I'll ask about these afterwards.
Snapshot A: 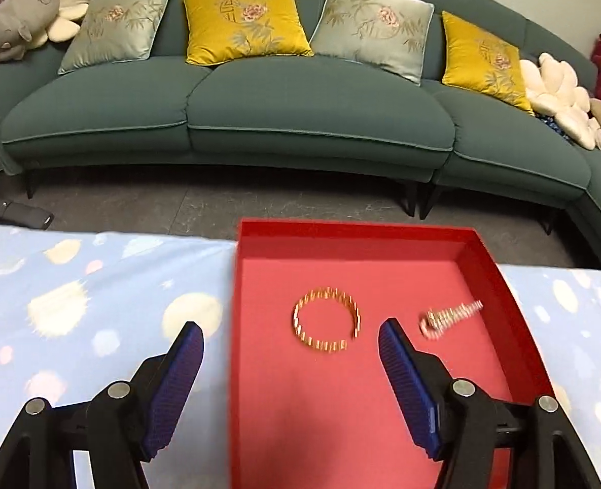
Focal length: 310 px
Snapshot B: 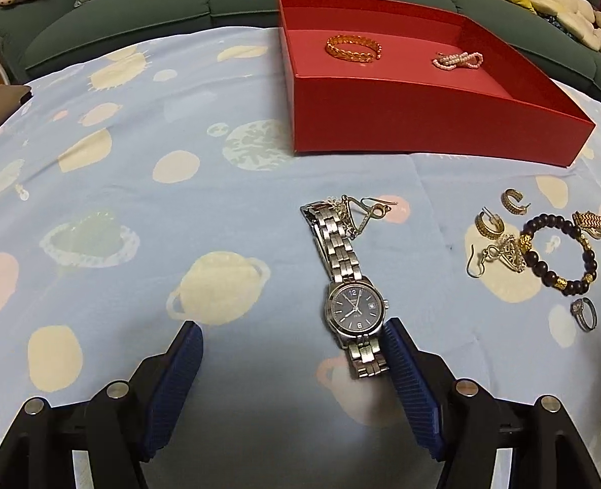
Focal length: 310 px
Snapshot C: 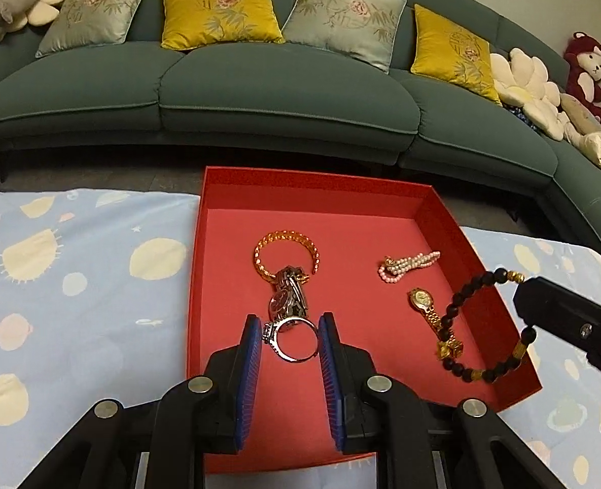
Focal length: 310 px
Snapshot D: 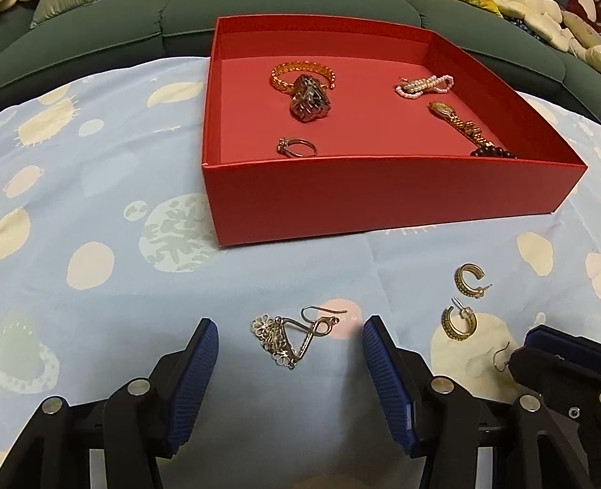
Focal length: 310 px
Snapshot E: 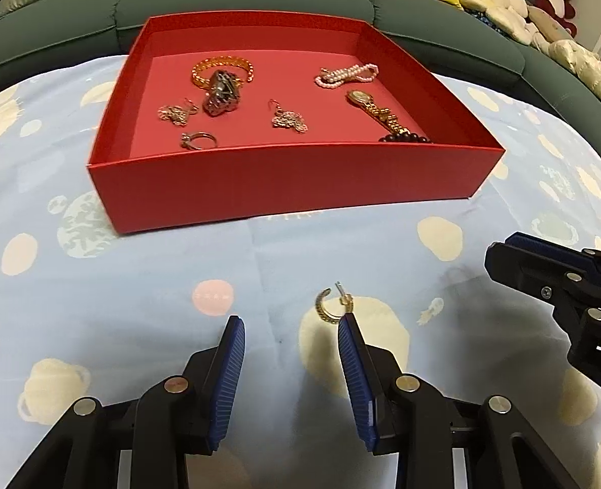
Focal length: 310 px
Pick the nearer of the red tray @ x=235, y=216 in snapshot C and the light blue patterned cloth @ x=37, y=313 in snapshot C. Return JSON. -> {"value": "light blue patterned cloth"}
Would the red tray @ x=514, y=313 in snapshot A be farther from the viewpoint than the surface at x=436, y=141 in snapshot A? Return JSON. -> {"value": false}
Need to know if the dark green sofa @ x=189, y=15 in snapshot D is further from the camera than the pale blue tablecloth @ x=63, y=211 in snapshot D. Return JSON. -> {"value": true}
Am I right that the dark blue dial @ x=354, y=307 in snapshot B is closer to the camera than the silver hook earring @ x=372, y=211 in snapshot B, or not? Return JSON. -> {"value": true}
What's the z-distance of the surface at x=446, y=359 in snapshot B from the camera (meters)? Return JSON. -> {"value_m": 0.113}
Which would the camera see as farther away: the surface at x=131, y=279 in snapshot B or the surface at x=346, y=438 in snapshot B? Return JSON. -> {"value": "surface at x=131, y=279 in snapshot B"}
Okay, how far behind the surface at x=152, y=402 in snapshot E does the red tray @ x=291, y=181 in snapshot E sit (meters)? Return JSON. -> {"value_m": 0.080}
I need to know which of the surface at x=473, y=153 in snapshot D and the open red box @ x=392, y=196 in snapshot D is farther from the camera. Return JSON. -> {"value": "surface at x=473, y=153 in snapshot D"}
